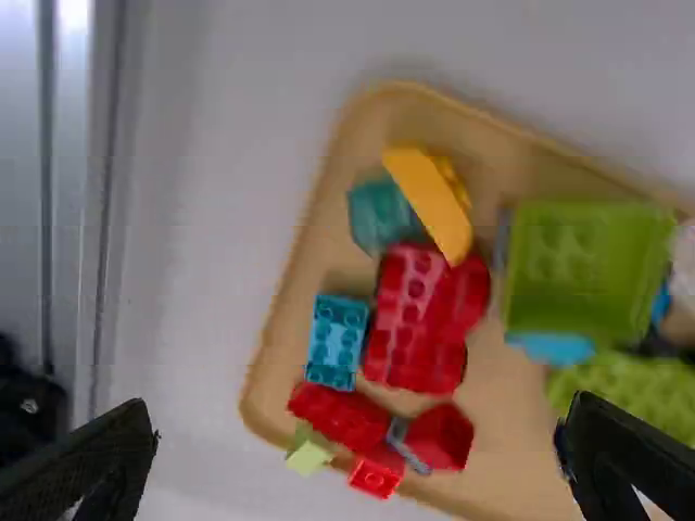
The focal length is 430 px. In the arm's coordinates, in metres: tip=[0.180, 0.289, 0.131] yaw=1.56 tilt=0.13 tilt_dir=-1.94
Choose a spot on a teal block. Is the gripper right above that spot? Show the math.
Teal block: at (383, 215)
Going straight down, the gripper lands at: (390, 223)
Offset right in the image ≈ -0.004 m
Offset up in the image ≈ 0.004 m
Image right, in the arm's axes = (cos(yaw), sin(yaw)) = (cos(1.56), sin(1.56)) = (0.011, 1.000)
Image up, in the arm's axes = (-sin(yaw), cos(yaw)) = (-1.000, 0.011)
Move = offset right × image right + offset up × image up = -0.004 × (0.011, 1.000) + 0.004 × (-1.000, 0.011) = (-0.004, -0.004) m
Target = tip + move = (0.180, 0.289) + (-0.004, -0.004) = (0.176, 0.285) m
Length of the move = √((-0.004)² + (-0.004)²) = 0.006 m
Lined up (within 0.02 m)? 0.006 < 0.02, so yes
